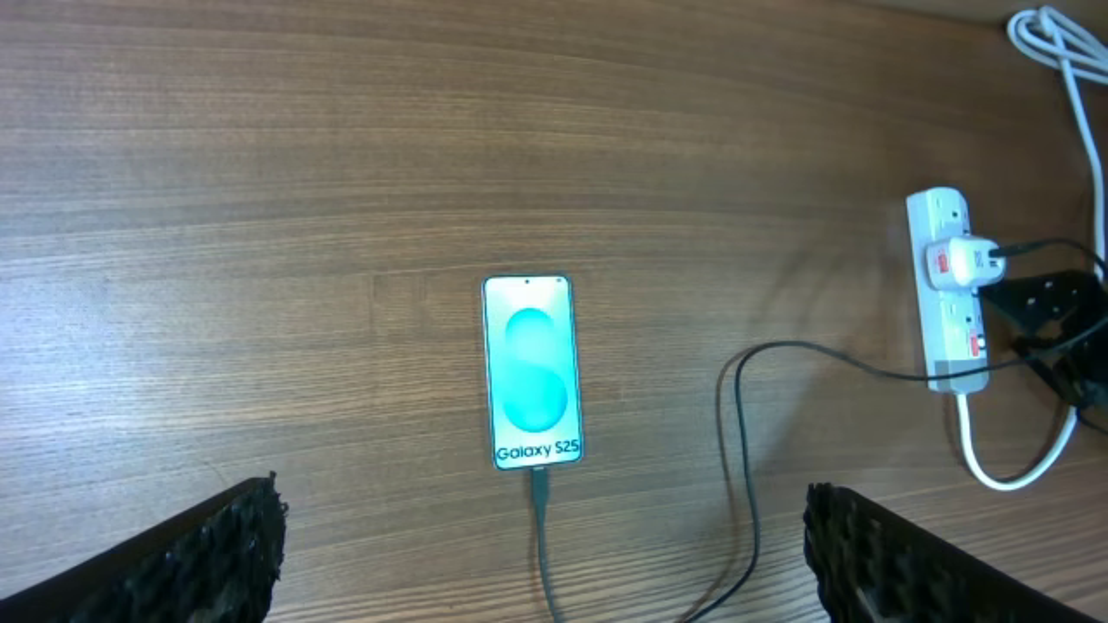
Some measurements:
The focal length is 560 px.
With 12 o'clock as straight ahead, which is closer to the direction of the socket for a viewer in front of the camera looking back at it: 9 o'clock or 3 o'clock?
9 o'clock
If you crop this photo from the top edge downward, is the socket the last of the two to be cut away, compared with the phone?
No
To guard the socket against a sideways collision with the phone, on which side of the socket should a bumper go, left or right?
Left
